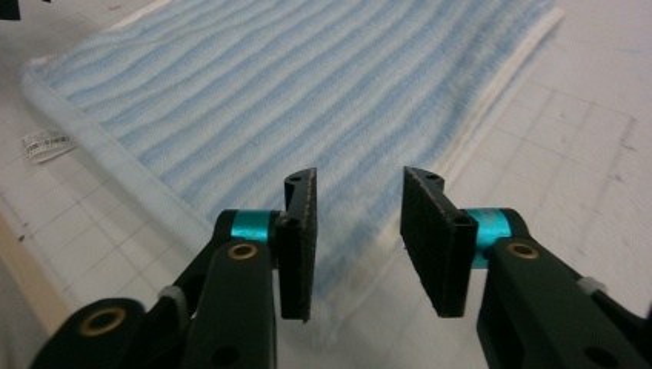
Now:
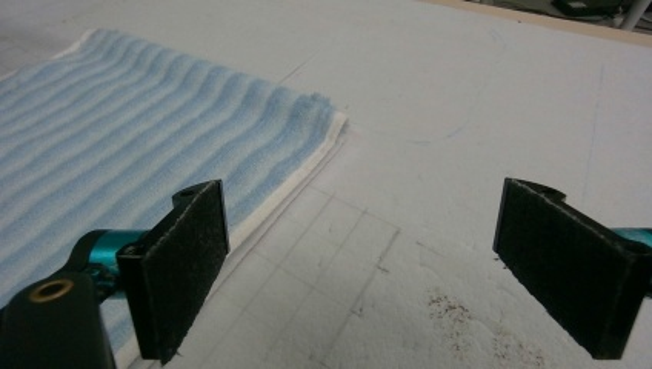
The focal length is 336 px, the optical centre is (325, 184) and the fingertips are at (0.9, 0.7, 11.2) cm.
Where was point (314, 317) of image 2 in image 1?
[574, 178]
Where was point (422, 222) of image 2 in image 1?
out of view
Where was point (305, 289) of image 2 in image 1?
[557, 157]
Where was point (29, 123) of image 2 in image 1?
[246, 19]
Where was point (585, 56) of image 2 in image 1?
out of view
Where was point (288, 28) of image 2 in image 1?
out of view
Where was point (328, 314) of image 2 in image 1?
[587, 176]
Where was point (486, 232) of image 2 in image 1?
out of view
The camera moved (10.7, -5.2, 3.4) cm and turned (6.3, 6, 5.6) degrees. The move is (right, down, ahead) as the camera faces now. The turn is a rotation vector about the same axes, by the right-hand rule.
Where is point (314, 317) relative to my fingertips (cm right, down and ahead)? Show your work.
In image 1: (574, 178)
Lens distortion: small
Corrected for the turn = (574, 178) rotated by (-6.3, -6, -5.6) degrees = (523, 193)
Shift in x = 523 - 314 = 209 px
Pixels from centre = 523 - 325 = 198 px
Depth = (focal length * move right - pixels from centre * move ahead) / shift = (336 * 10.7 - 198 * 3.4) / 209 = (3595.2 - 673.2) / 209 = 2922 / 209 = 14.0 cm
Right of the camera = (x - centre x) * depth / focal length = (314 - 325) * 14.0 / 336 = -0.5 cm
Down from the camera = (y - centre y) * depth / focal length = (317 - 184) * 14.0 / 336 = 5.5 cm
Offset = (right, down, depth) - fingertips = (-0.5, 5.5, 14.0) - (0.9, 0.7, 11.2) = (-1.4, 4.8, 2.8) cm
Would the fingertips close on that exact spot? no
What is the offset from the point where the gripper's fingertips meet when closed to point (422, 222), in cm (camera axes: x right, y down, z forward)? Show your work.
In image 1: out of view, so can't triangulate
Depth by eye ≈ 16.8 cm
Right of the camera = (x - centre x) * depth / focal length = (422 - 325) * 16.8 / 336 = 4.9 cm
Down from the camera = (y - centre y) * depth / focal length = (222 - 184) * 16.8 / 336 = 1.9 cm
Offset = (right, down, depth) - fingertips = (4.9, 1.9, 16.8) - (0.9, 0.7, 11.2) = (4.0, 1.2, 5.6) cm
Would the fingertips close on that exact spot? no
